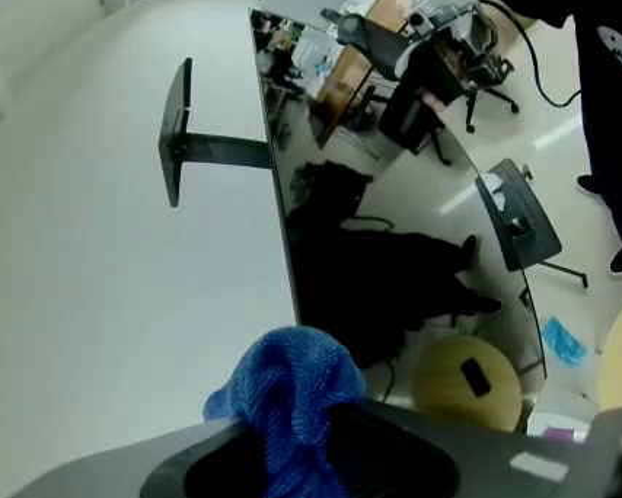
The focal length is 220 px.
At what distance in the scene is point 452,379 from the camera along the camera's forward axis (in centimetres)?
81.8

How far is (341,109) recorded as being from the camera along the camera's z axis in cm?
173.8

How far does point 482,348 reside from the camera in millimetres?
747

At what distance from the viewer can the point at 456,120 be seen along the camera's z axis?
159.7 centimetres
